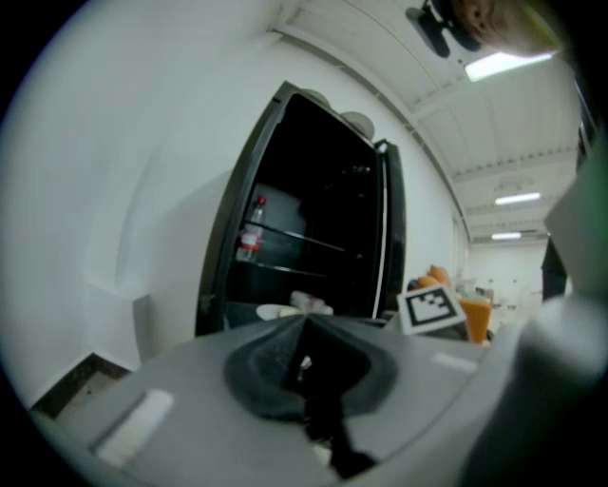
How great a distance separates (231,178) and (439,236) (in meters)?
2.467

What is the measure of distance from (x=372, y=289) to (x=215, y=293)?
0.333 meters

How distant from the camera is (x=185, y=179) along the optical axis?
0.435 metres

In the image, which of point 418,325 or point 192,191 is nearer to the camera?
point 418,325

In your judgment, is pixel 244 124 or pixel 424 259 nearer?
pixel 244 124

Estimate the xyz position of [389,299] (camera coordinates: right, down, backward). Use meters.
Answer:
(0.198, 0.131, -0.298)

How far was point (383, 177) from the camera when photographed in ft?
1.287

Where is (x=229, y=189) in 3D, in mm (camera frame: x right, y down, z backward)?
(-110, -78, -186)

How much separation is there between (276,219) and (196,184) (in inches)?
13.92

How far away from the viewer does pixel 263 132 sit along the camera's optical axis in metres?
0.210

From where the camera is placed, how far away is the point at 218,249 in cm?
17.6

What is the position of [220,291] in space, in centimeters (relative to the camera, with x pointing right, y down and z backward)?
(-11.5, 6.5, -17.2)

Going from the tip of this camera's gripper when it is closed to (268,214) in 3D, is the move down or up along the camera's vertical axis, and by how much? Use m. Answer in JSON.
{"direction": "up", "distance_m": 0.163}

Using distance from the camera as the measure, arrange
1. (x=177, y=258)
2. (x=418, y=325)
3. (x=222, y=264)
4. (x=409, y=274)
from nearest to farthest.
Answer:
1. (x=418, y=325)
2. (x=222, y=264)
3. (x=177, y=258)
4. (x=409, y=274)

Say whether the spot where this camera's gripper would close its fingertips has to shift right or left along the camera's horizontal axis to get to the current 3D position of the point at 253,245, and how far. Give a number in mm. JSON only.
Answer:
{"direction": "left", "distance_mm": 174}

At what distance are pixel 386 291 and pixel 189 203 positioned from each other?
69.4 cm

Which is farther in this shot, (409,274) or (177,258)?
(409,274)

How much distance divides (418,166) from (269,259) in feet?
6.839

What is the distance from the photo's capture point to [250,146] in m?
0.202

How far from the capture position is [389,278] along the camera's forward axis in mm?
307

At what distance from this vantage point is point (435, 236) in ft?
4.968

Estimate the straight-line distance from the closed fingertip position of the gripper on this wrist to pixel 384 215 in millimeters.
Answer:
355

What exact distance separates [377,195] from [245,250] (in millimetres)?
427

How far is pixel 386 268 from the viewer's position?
0.318 m

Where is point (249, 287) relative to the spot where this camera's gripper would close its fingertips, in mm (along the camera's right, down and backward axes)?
(-207, 102, -365)

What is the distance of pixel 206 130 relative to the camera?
46.2 cm

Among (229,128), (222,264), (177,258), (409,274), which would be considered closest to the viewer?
(222,264)
